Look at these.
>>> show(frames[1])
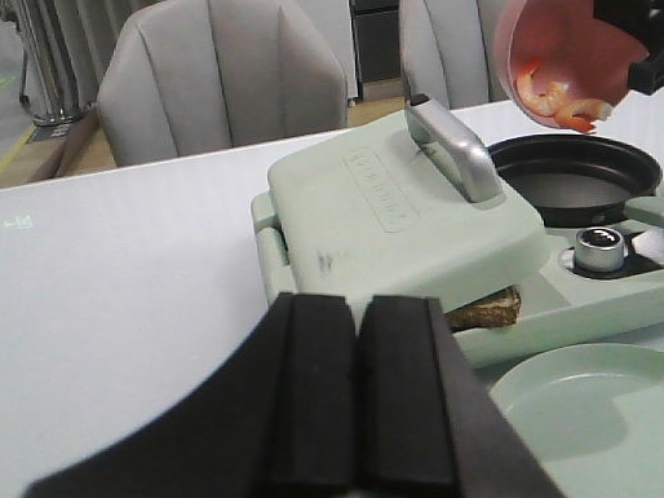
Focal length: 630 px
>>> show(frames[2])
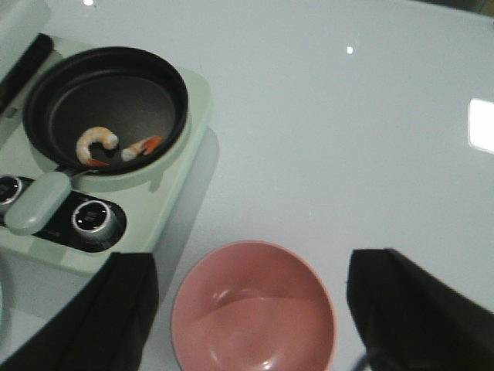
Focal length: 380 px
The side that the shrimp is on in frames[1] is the right.
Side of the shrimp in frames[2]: left.
